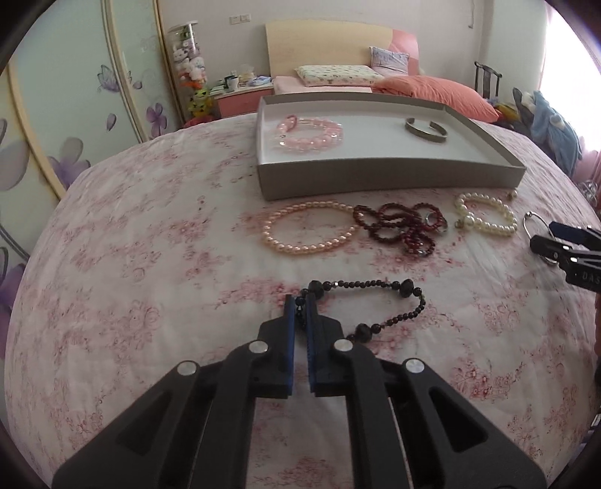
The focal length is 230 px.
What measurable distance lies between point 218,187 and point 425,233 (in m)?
0.19

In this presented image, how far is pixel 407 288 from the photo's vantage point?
127 mm

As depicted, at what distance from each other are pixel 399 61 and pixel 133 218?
2414 millimetres

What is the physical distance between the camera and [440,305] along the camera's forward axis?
12.3cm

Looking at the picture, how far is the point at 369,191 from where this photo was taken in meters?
0.19

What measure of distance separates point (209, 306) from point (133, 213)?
150mm

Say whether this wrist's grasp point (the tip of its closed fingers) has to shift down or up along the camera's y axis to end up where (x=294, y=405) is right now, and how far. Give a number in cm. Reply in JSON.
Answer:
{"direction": "down", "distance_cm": 4.6}

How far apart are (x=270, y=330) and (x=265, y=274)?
0.06 metres

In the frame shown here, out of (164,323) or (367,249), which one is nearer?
(164,323)

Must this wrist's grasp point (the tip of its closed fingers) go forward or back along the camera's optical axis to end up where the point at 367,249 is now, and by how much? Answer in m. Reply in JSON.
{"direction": "forward", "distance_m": 0.023}

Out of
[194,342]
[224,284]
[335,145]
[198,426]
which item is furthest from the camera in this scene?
[335,145]

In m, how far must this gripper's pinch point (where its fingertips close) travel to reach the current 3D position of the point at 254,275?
0.04

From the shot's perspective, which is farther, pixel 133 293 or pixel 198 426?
pixel 133 293

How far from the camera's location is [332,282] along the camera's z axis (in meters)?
0.14

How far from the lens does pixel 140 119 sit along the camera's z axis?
100.9cm

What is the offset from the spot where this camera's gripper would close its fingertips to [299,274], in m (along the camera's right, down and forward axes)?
(0.001, -0.017, 0.013)

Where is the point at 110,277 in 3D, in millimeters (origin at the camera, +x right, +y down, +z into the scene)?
(-160, 27, 146)

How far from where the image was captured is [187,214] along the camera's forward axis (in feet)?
0.60

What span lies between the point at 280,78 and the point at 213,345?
209.2cm

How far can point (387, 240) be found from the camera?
0.505 ft

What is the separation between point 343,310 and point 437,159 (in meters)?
0.15

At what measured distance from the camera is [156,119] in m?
1.27

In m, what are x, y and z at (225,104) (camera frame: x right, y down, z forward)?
(-0.587, -1.125, 1.530)

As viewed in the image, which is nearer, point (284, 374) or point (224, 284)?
point (284, 374)

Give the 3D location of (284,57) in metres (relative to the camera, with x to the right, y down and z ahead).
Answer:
(-0.132, -1.624, 1.504)

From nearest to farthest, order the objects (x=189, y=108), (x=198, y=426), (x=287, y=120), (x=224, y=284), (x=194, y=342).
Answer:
(x=198, y=426), (x=194, y=342), (x=224, y=284), (x=287, y=120), (x=189, y=108)

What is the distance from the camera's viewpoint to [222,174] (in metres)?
0.22
